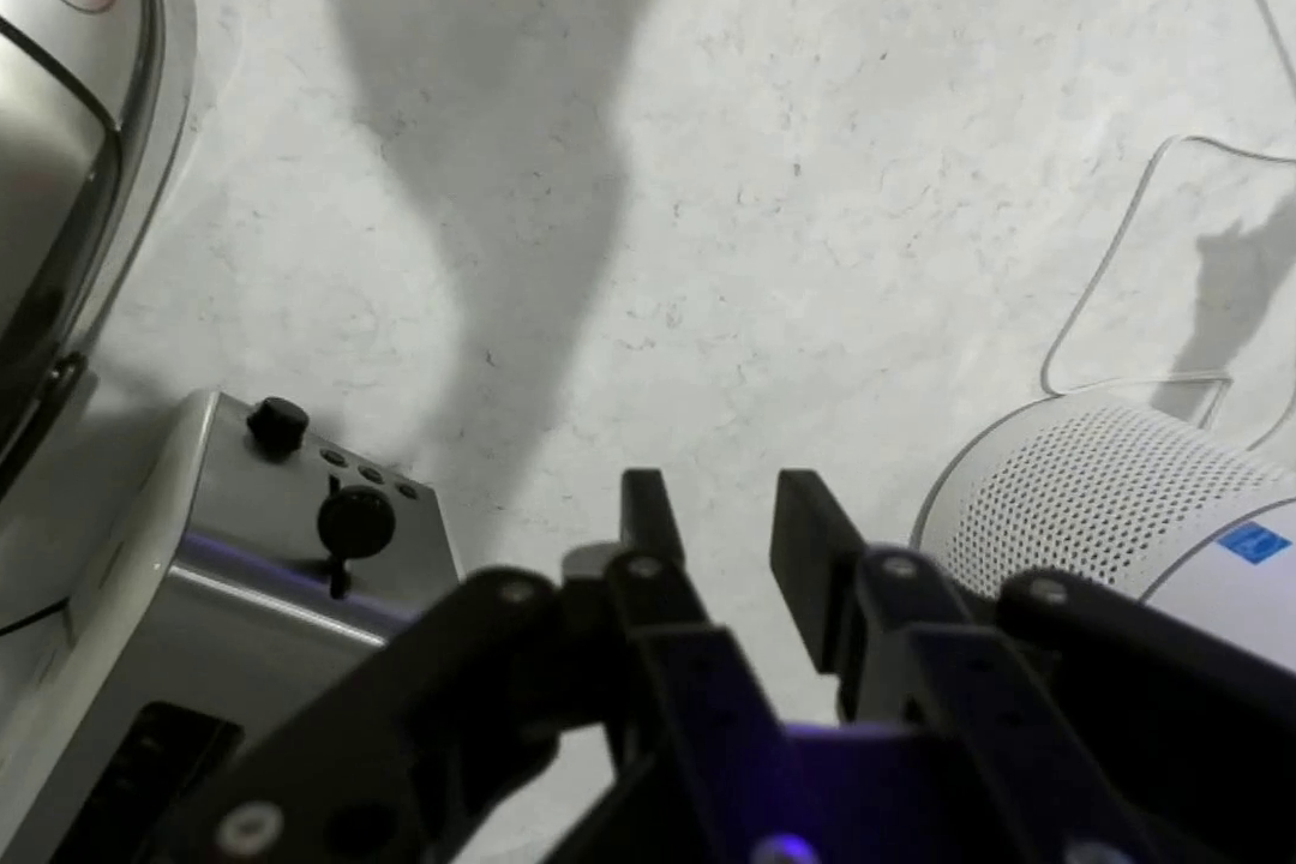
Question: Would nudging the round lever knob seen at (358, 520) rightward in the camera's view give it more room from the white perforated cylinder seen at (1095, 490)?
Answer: no

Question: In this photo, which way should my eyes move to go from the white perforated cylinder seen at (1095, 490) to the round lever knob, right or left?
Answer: left

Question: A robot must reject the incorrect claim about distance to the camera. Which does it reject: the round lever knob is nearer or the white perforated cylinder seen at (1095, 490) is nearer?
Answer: the white perforated cylinder is nearer

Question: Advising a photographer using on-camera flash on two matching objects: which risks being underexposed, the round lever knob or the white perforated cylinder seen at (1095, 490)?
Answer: the white perforated cylinder

